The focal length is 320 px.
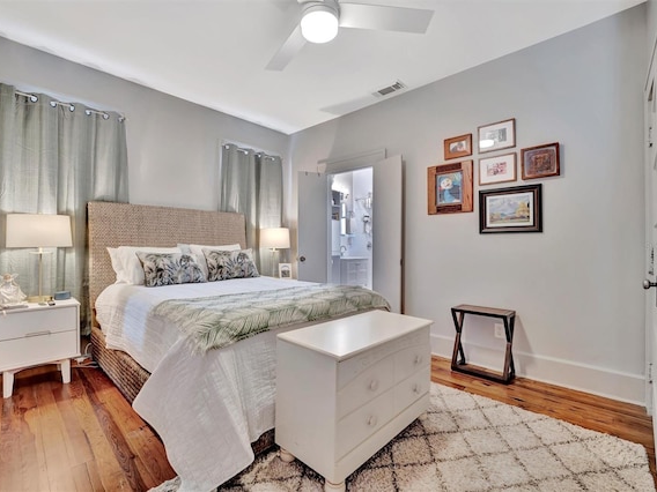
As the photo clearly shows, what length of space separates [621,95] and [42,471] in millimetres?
4147

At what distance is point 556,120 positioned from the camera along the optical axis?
265 cm

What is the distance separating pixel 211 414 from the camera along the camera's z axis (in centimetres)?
143

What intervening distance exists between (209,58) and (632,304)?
381 cm

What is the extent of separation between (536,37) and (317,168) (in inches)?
104

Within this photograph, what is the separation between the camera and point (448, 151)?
3244 mm

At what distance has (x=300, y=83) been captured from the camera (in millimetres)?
3278

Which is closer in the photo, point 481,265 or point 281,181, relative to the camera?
point 481,265

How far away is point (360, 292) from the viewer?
2.44 meters

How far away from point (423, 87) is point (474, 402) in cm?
294

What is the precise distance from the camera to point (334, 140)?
428cm

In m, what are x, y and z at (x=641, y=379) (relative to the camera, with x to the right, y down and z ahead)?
(2.13, 0.91, 2.31)

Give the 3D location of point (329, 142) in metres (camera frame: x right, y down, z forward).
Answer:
(0.00, -1.39, 4.35)

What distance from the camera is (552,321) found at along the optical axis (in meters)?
2.66

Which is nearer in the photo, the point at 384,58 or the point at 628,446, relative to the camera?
the point at 628,446

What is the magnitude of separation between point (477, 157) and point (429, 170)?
462mm

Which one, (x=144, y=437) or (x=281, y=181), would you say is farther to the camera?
(x=281, y=181)

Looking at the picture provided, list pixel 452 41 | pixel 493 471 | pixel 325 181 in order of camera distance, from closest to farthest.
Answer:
pixel 493 471 < pixel 452 41 < pixel 325 181

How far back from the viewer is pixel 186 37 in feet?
8.26

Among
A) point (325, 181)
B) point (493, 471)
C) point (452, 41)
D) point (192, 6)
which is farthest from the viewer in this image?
point (325, 181)

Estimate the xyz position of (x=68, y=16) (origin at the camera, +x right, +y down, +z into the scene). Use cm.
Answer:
(-189, -167, 229)

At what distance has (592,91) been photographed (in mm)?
2495

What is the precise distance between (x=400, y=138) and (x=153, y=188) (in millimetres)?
2769
